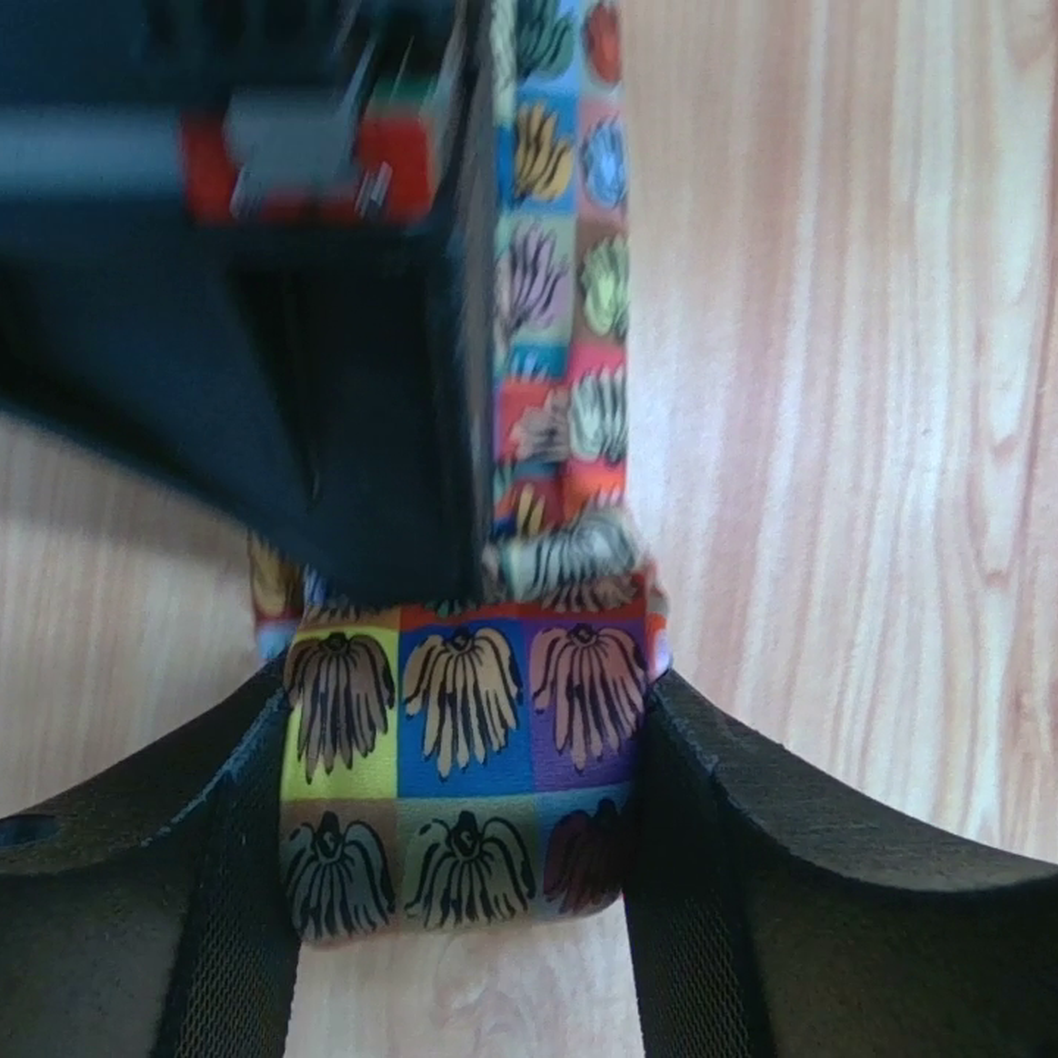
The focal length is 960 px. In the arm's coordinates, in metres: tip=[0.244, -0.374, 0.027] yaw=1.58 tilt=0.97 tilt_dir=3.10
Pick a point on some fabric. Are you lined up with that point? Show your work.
Fabric: at (457, 828)
Going straight down, the gripper lands at: (469, 659)
Error right in the picture: about -0.003 m
Error up in the picture: about -0.020 m
Picture right, in the arm's axes = (cos(yaw), sin(yaw)) = (cos(1.58), sin(1.58)) = (-0.009, 1.000)
Picture up, in the arm's axes = (-sin(yaw), cos(yaw)) = (-1.000, -0.009)
Move = error right * picture right + error up * picture up = -0.003 * (-0.009, 1.000) + (-0.020) * (-1.000, -0.009) = (0.020, -0.003) m
Goal = tip + move = (0.244, -0.374) + (0.020, -0.003) = (0.264, -0.377) m
Distance to move = sqrt(0.020^2 + (-0.003)^2) = 0.02022 m
Lined up (within 0.02 m)? 0.02022 >= 0.02, so no
